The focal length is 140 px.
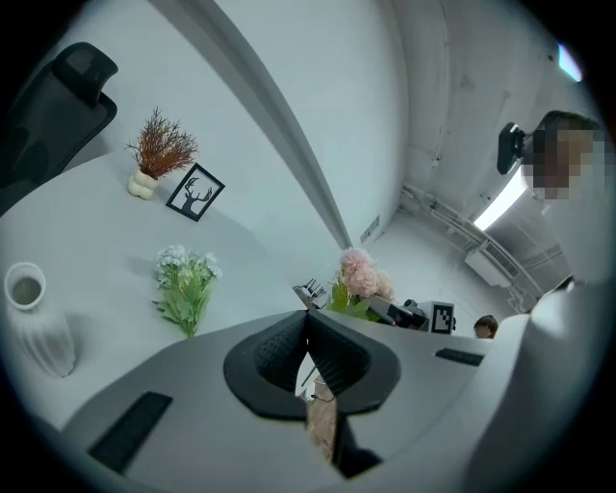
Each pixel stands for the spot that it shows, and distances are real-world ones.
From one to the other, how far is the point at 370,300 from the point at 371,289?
0.072ft

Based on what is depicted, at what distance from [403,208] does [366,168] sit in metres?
2.169

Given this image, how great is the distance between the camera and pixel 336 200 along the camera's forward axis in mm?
1339

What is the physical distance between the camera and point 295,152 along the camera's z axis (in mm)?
953

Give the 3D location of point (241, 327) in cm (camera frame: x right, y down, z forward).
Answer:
(-3.9, 5.1, 7.5)

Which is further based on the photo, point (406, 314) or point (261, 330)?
point (406, 314)

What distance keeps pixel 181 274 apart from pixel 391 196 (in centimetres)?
280.4

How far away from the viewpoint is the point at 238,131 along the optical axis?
0.650 metres

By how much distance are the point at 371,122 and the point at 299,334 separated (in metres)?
1.554

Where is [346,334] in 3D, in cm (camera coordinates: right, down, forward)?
(2.2, 5.1, 7.0)

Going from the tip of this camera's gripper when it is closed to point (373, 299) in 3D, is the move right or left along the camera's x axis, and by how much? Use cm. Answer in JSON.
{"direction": "right", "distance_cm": 10.8}

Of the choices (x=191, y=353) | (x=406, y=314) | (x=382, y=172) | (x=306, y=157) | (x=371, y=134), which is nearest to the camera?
(x=191, y=353)

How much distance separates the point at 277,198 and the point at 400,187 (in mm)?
2445

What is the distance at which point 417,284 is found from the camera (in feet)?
7.595

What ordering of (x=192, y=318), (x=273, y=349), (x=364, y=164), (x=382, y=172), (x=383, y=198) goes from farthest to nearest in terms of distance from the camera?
1. (x=383, y=198)
2. (x=382, y=172)
3. (x=364, y=164)
4. (x=192, y=318)
5. (x=273, y=349)

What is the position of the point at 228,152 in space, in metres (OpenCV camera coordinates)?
(-0.441, -0.515, 0.691)

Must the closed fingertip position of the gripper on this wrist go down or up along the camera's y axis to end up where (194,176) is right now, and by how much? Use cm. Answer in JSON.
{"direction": "up", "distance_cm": 30.0}

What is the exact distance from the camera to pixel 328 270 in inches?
106.04

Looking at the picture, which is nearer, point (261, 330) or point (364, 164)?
point (261, 330)

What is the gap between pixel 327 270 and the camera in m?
2.655

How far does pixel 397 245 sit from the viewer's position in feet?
9.142

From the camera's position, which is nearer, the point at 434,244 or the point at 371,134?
the point at 371,134

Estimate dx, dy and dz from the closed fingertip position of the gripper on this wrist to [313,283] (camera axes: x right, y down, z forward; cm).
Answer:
(12.5, 69.7, 248.9)

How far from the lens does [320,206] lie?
58.63 inches

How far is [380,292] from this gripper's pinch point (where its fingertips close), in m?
0.177

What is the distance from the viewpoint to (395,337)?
0.206ft

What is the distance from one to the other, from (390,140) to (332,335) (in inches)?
77.80
